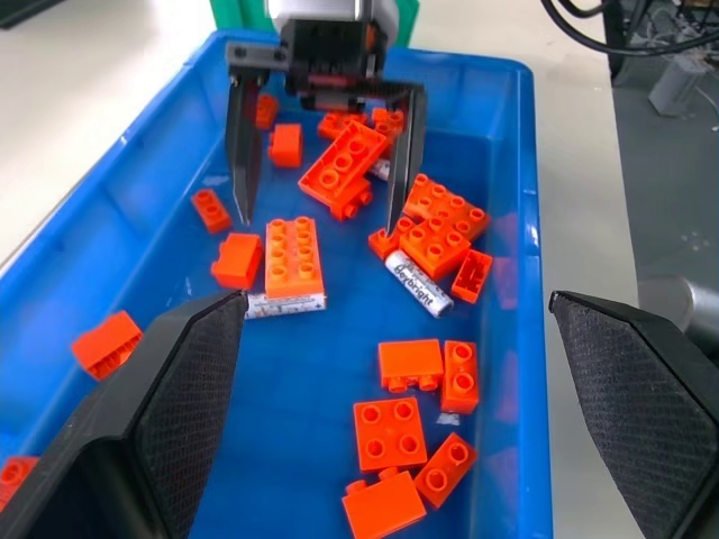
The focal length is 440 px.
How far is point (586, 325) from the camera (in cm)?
8.7
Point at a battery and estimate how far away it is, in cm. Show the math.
Position in the image: (398, 263)
Endpoints: (389, 254), (447, 312)
Size in pixels = √((447 - 389)² + (312 - 254)²) = 82 px
Actual size ≈ 4.5 cm
Depth = focal length × actual size / size in pixels = 440 × 4.5 / 82 = 24.1 cm
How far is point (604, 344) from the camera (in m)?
0.081
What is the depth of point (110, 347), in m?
0.209
